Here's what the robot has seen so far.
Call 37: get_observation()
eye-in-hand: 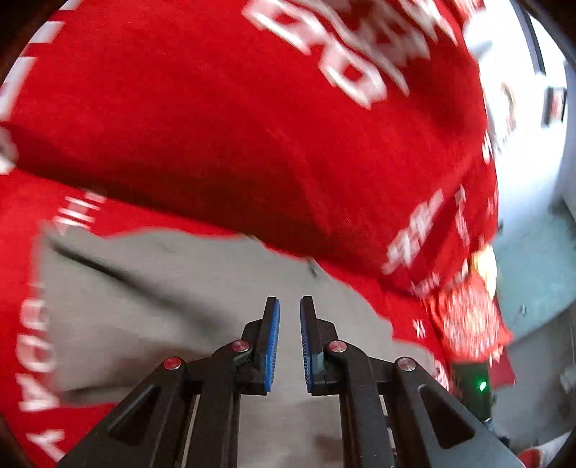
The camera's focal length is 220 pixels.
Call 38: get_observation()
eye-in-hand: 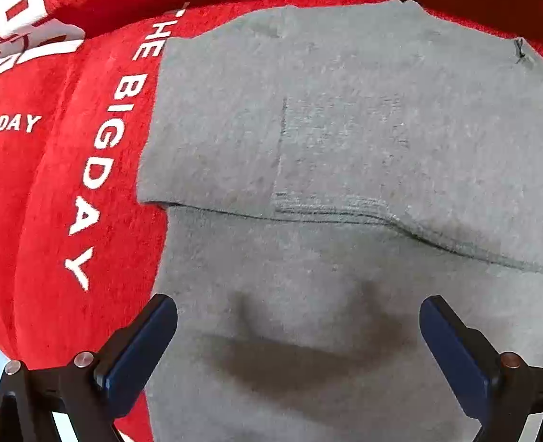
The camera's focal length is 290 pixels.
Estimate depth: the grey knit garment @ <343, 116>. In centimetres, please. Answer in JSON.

{"estimate_cm": 17.1}

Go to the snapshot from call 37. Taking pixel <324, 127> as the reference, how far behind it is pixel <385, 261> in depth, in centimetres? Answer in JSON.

{"estimate_cm": 21.5}

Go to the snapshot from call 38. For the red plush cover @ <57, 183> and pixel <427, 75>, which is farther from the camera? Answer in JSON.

{"estimate": "red plush cover @ <57, 183>"}

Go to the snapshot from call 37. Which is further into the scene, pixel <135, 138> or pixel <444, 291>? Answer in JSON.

{"estimate": "pixel <444, 291>"}

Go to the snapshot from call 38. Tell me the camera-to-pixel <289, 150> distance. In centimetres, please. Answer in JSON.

{"estimate_cm": 17.1}

